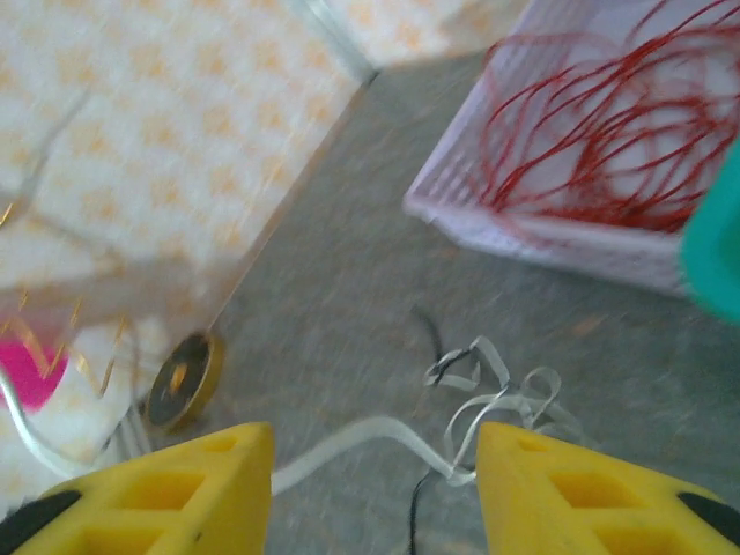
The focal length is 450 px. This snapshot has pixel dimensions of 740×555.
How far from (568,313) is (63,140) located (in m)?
0.682

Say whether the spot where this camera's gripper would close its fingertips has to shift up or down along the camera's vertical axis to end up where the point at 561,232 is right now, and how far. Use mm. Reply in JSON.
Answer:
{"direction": "up", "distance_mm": 61}

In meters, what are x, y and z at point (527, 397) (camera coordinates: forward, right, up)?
(0.329, 0.112, -0.090)

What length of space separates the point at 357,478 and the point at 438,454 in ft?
0.270

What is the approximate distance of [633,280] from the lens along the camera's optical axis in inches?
12.30

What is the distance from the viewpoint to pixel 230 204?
78.1cm

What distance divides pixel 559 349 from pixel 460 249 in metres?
0.152

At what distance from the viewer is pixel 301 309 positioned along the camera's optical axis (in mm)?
578

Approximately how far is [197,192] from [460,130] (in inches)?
19.40

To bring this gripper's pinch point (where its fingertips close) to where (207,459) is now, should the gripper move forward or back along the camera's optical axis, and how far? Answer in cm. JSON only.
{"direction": "back", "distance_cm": 2.0}

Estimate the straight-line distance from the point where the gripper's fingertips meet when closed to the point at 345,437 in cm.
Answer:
34.9

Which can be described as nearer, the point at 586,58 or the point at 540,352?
the point at 540,352

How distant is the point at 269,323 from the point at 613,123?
0.458m

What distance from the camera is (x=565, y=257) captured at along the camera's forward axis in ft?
1.099

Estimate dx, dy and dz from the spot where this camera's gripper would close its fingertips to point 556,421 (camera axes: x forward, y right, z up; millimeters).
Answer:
(214, 124, -66)

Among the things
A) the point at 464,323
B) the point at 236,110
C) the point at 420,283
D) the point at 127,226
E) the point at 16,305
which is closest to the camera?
the point at 464,323

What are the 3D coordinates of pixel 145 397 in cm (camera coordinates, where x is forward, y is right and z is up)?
(75.9, -38.8, -20.9)

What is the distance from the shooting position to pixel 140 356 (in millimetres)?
751

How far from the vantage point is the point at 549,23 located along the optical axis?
1.503 feet

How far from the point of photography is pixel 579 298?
342mm

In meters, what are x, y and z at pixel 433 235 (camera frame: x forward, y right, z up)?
(0.487, 0.063, 0.041)

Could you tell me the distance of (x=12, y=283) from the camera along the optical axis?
0.628 metres

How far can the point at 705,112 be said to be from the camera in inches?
13.65

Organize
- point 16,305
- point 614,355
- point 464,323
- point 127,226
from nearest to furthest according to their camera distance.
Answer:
point 614,355, point 464,323, point 16,305, point 127,226

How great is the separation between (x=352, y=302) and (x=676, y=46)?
392 millimetres

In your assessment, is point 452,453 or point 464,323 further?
point 464,323

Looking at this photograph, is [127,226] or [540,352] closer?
[540,352]
